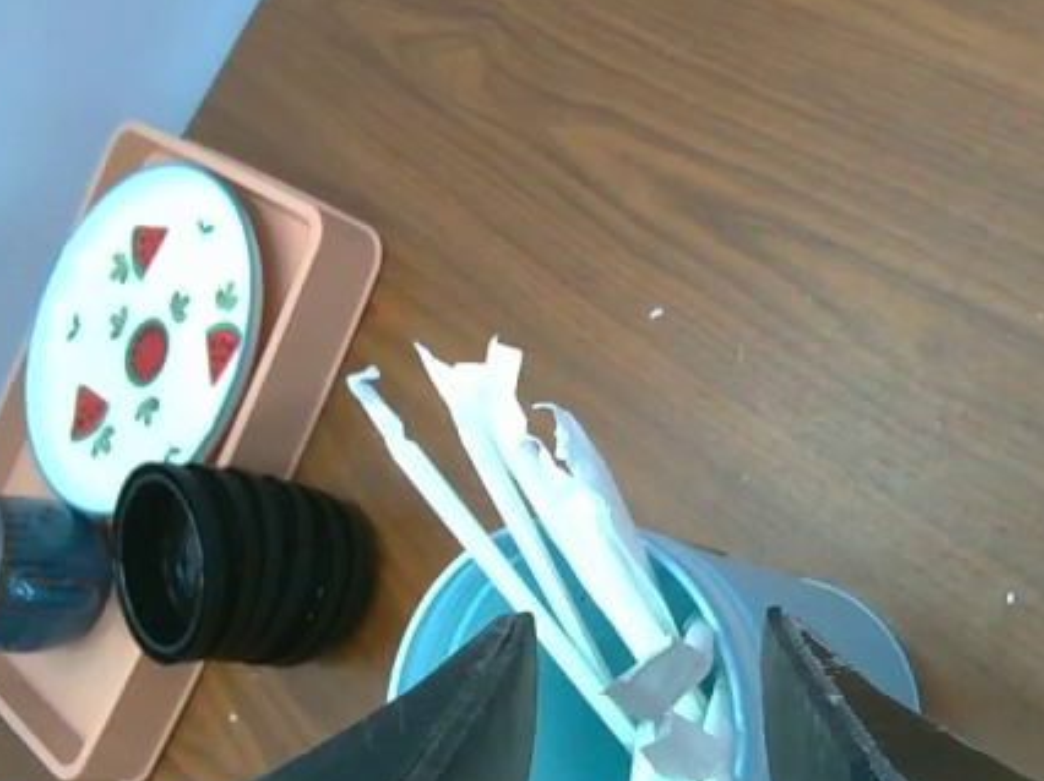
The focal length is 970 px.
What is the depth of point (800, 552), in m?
0.375
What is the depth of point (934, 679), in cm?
34.3
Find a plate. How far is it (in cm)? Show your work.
Location: (145, 341)
Edge pixels: (100, 513), (188, 164)
Size in pixels = √((188 - 100)² + (513 - 164)²) = 360 px
Real size ≈ 20.5 cm
Depth = focal length × real size / size in pixels = 970 × 20.5 / 360 = 55.2 cm
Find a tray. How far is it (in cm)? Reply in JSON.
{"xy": [329, 253], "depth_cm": 48.8}
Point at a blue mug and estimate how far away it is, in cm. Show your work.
Location: (11, 576)
Edge pixels: (7, 651), (35, 497)
Size in pixels = √((35 - 7)² + (651 - 497)²) = 157 px
Real size ≈ 8.4 cm
Depth = focal length × real size / size in pixels = 970 × 8.4 / 157 = 51.9 cm
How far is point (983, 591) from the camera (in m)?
0.340
